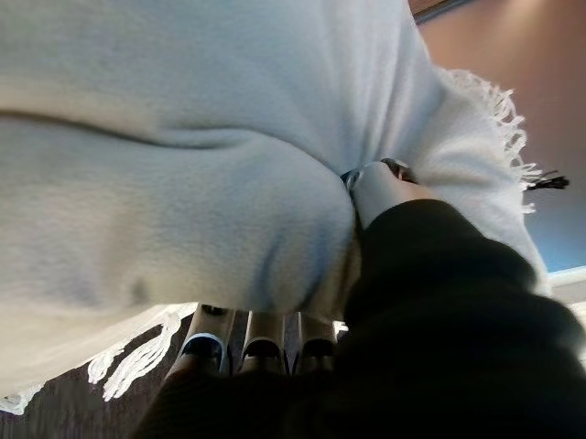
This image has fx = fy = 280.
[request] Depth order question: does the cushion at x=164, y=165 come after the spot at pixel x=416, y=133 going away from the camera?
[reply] no
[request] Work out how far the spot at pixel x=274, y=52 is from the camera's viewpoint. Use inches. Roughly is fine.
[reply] 3 inches
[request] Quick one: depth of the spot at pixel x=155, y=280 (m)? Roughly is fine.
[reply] 0.07 metres
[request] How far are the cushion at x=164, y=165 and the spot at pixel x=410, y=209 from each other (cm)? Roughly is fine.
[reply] 6 centimetres
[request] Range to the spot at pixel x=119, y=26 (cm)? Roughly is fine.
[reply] 7 centimetres
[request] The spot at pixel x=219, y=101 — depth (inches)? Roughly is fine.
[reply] 3 inches
